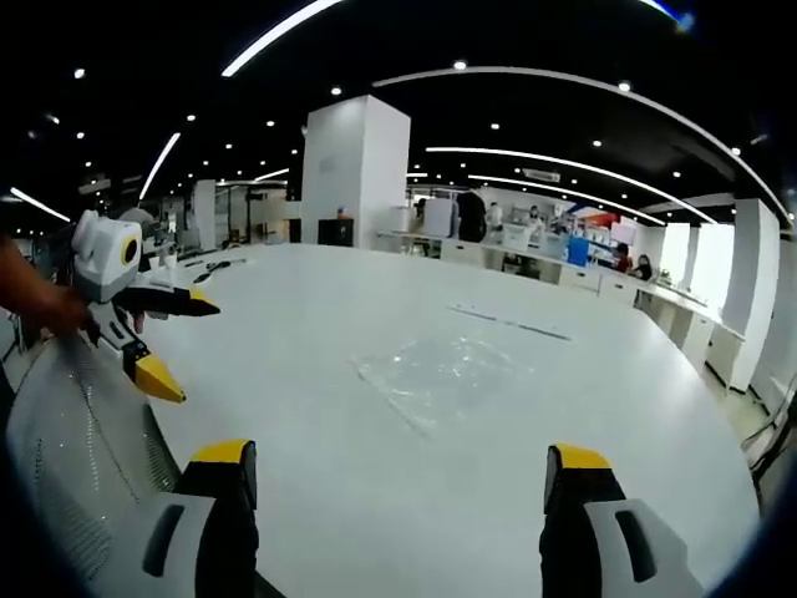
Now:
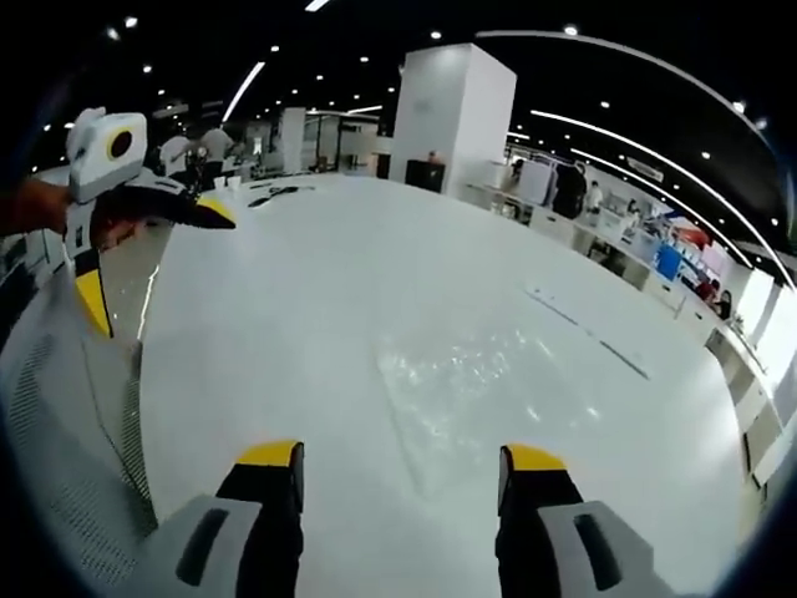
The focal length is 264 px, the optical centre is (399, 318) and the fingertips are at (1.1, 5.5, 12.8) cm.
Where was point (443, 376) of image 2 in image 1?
[411, 370]
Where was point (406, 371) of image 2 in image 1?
[382, 371]
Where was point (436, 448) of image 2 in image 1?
[427, 410]
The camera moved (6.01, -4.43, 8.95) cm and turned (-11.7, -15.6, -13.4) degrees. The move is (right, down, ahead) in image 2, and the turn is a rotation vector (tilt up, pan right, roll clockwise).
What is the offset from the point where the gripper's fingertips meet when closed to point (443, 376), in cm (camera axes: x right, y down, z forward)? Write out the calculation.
Match in image 1: (411, 370)
Lens distortion: small
Without the rotation = (411, 370) rotated by (11.7, 15.6, 13.4) degrees = (478, 327)
Disparity in y = 327 - 376 = -49 px
Pixels from centre = 327 - 318 = 9 px
Depth = (focal length * move down - pixels from centre * move ahead) / disparity = (264 * (-4.43) - 9 * 8.95) / (-49) = (-1169.52 - 80.55) / (-49) = -1250.07 / (-49) = 25.5 cm
Right of the camera: about 4.4 cm
Down from the camera: about 5.8 cm
From the fingertips = (right, down, depth) - fingertips = (4.4, 5.8, 25.5) - (1.1, 5.5, 12.8) = (3.3, 0.3, 12.7) cm
Between the fingers? no
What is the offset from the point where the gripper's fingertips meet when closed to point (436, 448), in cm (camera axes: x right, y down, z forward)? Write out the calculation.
Match in image 1: (427, 410)
Lens distortion: too large to triangulate
Estimated depth: about 18.9 cm
Right of the camera: about 3.0 cm
Down from the camera: about 10.2 cm
From the fingertips = (right, down, depth) - fingertips = (3.0, 10.2, 18.9) - (1.1, 5.5, 12.8) = (1.9, 4.7, 6.1) cm
Between the fingers? no
